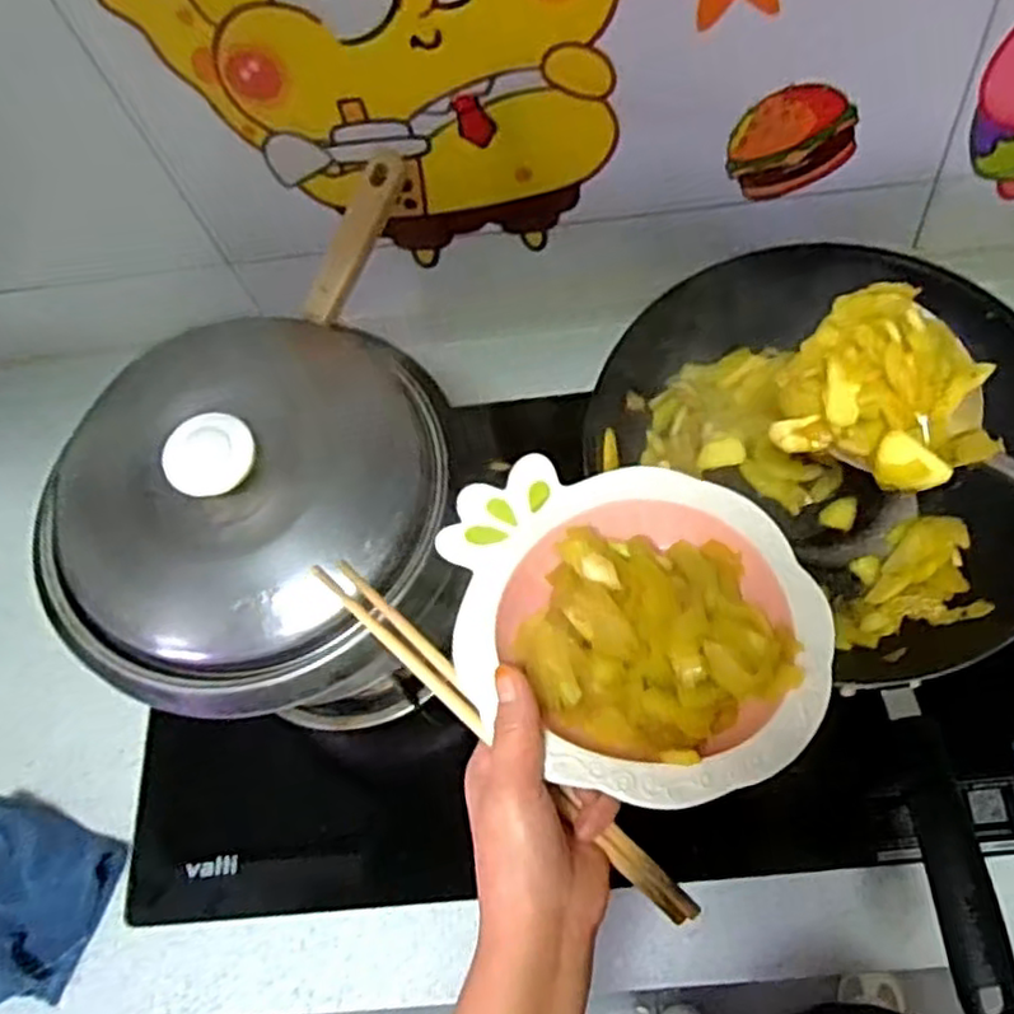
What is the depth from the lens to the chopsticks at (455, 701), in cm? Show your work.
Edge pixels: (318, 567), (686, 924)
Physical size across the line of sight: about 24.1 cm
Size in pixels = sqrt((686 - 318)^2 + (924 - 567)^2) = 513 px
Focal length: about 830 px
Depth = focal length * physical size / size in pixels = 830 * 24.1 / 513 = 39.0 cm
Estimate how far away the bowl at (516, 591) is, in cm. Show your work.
Edge pixels: (453, 632), (834, 632)
Physical size across the line of sight: about 19.0 cm
Size in pixels = 834 - 453 = 381 px
Depth = focal length * physical size / size in pixels = 830 * 19.0 / 381 = 41.4 cm
